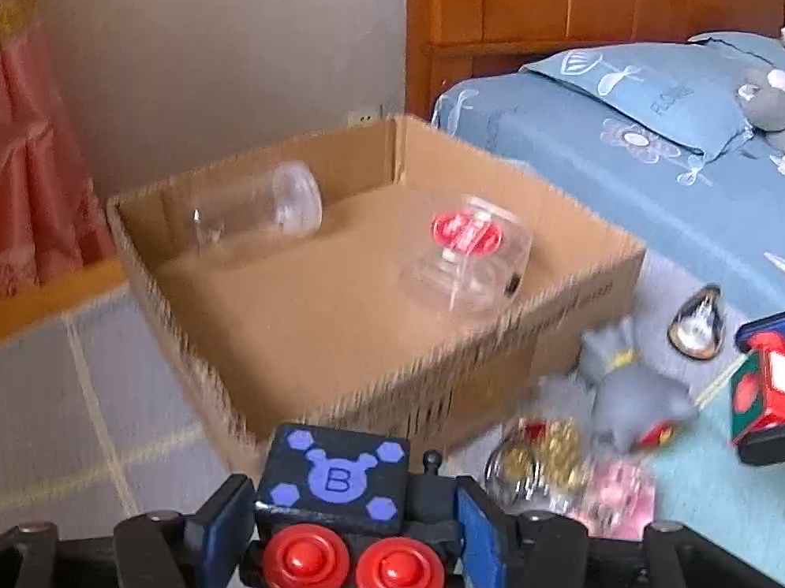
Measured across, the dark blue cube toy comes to 34 mm.
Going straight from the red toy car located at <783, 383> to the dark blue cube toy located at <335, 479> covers 176 mm.
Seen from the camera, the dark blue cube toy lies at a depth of 134 mm.
